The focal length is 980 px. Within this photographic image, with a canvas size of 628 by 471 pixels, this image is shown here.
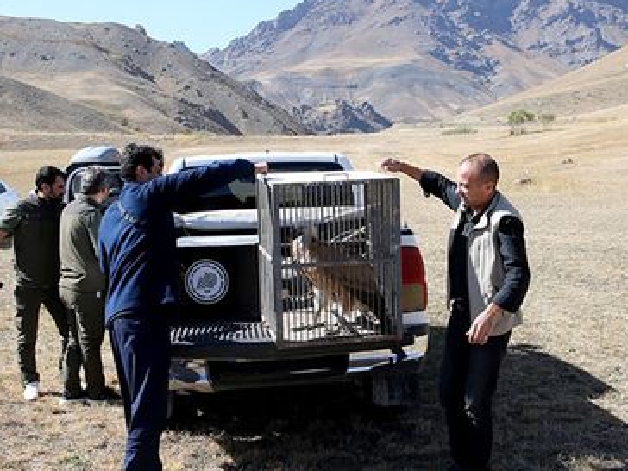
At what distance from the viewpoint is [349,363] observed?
19.0ft

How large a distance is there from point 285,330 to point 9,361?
422 cm

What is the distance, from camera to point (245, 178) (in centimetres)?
497

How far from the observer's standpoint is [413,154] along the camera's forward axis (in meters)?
53.6

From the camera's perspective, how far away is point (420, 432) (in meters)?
6.67

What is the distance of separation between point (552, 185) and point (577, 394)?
24.2 meters

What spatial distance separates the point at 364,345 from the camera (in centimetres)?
555

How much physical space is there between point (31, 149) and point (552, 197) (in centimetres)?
5006

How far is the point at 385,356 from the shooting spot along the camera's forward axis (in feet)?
19.3

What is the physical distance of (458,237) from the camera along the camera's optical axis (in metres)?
5.49

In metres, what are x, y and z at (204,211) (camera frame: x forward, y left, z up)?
(7.13, 0.79, 0.18)

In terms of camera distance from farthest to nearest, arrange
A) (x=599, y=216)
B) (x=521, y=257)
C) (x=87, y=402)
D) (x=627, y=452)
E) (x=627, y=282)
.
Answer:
(x=599, y=216) > (x=627, y=282) > (x=87, y=402) > (x=627, y=452) > (x=521, y=257)

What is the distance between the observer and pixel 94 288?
6.98 metres

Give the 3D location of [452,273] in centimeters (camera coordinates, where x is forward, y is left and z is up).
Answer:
(550, -79, -22)

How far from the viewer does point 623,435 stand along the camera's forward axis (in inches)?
255

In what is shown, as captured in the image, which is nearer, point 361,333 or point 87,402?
point 361,333

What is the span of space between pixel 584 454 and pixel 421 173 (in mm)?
2063

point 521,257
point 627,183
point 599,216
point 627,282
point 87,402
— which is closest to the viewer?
point 521,257

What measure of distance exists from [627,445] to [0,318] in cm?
739

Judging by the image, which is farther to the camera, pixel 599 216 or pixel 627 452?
pixel 599 216

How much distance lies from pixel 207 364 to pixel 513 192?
25.0 m

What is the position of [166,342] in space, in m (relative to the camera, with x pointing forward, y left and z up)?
(5.20, 0.77, -0.56)

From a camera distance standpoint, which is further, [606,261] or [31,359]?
[606,261]
